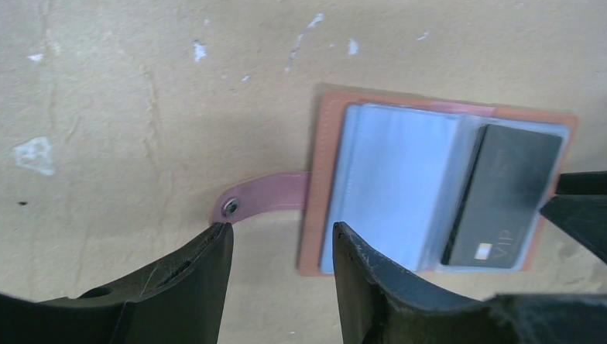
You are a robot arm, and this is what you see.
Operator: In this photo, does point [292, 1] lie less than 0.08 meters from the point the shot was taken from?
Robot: no
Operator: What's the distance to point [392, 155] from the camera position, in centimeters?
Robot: roughly 18.0 centimeters
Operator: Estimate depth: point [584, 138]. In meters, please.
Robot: roughly 0.209 meters
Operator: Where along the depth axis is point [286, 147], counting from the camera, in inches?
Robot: roughly 6.6 inches
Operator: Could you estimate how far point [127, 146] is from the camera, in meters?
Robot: roughly 0.150 meters
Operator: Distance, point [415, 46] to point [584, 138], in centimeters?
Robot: roughly 13.5 centimeters
